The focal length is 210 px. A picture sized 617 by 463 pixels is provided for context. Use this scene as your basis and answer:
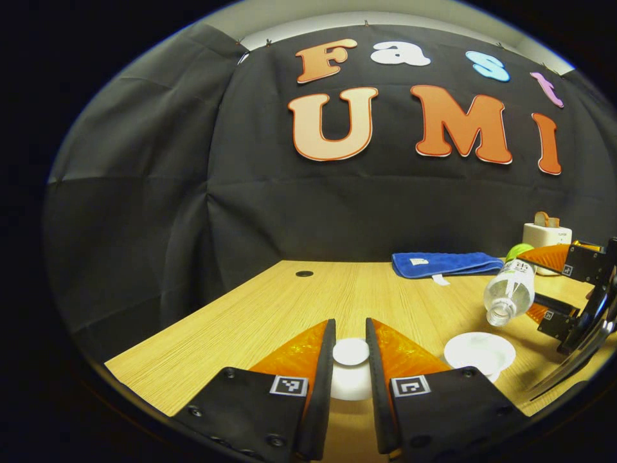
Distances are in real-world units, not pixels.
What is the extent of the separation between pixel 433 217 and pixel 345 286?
1.219 feet

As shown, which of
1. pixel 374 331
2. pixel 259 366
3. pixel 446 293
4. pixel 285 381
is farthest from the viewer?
pixel 446 293

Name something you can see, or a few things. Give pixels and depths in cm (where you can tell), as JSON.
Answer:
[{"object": "green ball", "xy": [518, 251]}, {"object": "wooden tabletop", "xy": [296, 308], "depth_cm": 39.8}, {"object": "open teacup", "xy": [479, 352]}, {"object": "folded blue cloth", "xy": [448, 263], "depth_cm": 50.2}, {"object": "white box", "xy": [547, 235]}, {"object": "water bottle", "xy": [510, 290]}]

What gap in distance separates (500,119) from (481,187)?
0.31 meters

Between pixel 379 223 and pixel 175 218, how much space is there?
66.3 centimetres

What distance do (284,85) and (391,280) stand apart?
2.890ft

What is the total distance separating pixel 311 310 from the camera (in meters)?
0.39

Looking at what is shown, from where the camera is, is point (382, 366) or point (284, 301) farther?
point (284, 301)

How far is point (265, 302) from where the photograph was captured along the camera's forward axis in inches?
16.89

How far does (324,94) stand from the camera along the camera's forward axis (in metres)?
0.58

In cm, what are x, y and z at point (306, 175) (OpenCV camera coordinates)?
(-1.0, -21.1, 66.8)

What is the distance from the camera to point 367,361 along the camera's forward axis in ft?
0.30

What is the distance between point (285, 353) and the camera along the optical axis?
102mm

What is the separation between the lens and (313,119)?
0.62m

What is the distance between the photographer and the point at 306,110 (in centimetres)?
61.7

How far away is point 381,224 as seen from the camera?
0.64m

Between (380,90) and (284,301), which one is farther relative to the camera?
(380,90)

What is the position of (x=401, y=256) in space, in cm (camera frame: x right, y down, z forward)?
(30.5, 9.4, 62.5)
